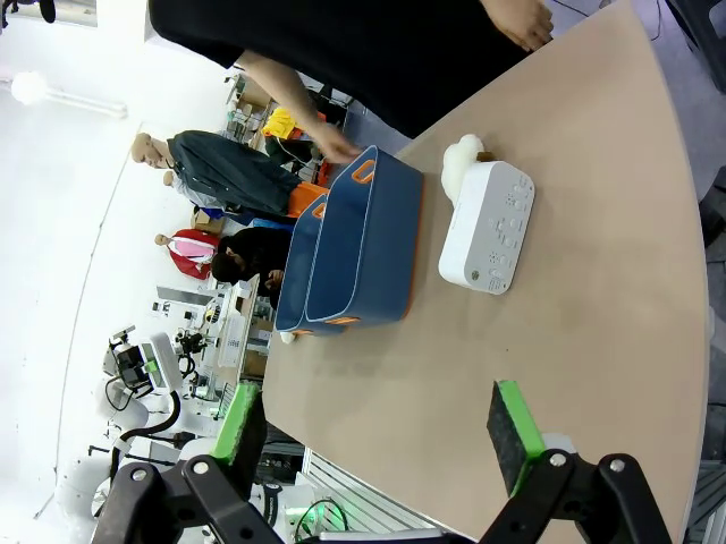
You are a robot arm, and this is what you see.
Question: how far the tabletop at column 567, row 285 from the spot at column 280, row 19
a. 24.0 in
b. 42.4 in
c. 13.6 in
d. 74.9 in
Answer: a

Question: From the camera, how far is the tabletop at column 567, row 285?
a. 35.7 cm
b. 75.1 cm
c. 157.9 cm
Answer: a

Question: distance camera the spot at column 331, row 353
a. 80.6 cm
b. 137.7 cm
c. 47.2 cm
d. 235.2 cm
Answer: a

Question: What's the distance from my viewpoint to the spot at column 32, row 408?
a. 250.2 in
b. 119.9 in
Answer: b

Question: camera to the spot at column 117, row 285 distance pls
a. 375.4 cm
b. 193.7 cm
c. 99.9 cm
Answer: a

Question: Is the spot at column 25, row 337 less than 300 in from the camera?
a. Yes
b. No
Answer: a

